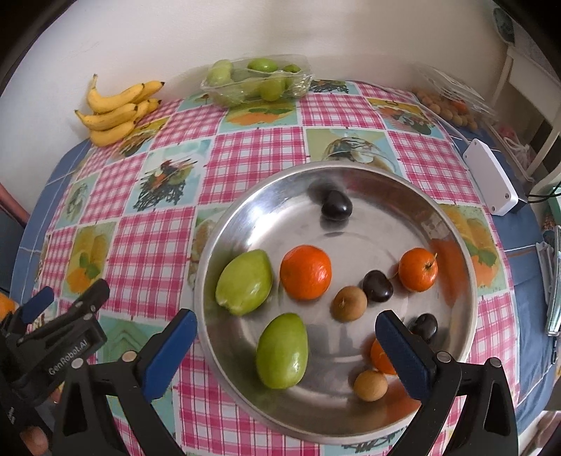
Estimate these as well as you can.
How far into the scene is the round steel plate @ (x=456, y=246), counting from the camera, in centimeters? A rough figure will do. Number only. 15
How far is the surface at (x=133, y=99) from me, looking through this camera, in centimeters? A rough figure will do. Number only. 28
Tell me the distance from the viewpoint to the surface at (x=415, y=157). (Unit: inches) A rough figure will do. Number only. 9
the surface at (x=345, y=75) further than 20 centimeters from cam yes
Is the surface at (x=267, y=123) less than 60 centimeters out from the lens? yes
